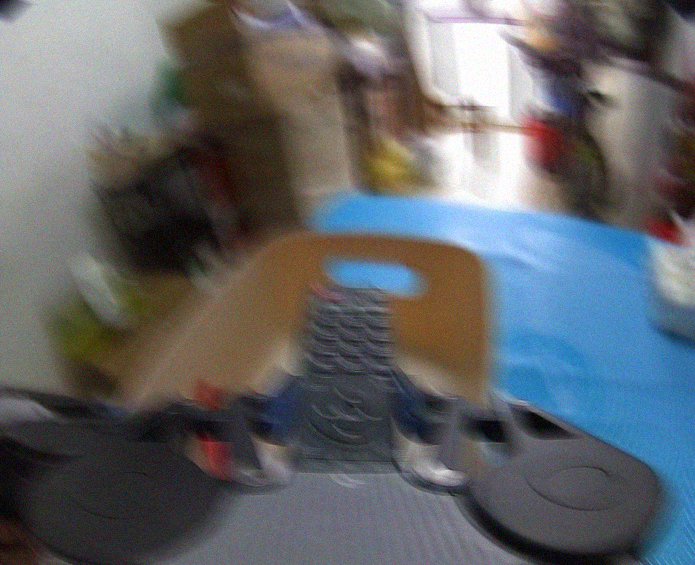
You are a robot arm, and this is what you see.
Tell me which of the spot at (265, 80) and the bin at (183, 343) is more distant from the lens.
The spot at (265, 80).
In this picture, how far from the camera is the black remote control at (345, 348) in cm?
Around 12.6 centimetres.
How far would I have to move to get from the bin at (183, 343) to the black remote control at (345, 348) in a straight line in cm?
Around 14.7 centimetres.
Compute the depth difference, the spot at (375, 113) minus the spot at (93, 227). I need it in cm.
Around 48.4 centimetres.
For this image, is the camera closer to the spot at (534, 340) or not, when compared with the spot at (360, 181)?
Yes.
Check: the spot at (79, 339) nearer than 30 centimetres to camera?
No.
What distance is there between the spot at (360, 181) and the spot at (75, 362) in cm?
Around 121.6 centimetres.
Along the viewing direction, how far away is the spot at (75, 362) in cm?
Around 66.3 centimetres.
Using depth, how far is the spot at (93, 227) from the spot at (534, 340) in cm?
Around 125.4 centimetres.
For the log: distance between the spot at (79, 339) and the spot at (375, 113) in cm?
Around 149.0 centimetres.
